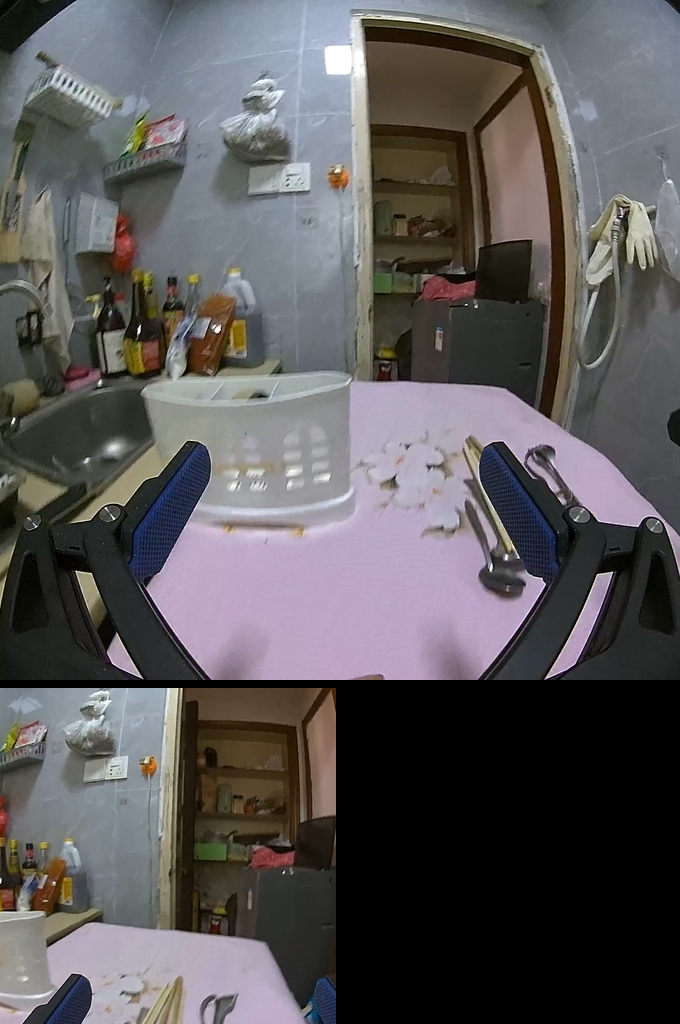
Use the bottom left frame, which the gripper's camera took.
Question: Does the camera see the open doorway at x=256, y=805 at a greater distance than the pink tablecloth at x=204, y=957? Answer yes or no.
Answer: Yes.

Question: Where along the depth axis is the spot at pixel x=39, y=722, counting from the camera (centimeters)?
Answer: 98.3 centimeters.

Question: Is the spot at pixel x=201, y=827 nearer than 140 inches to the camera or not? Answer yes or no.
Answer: Yes.

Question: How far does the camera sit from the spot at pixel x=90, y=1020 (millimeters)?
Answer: 277 millimeters.

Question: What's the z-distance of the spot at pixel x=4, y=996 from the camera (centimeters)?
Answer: 28.6 centimeters.

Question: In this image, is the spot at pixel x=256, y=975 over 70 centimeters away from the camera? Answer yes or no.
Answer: No.

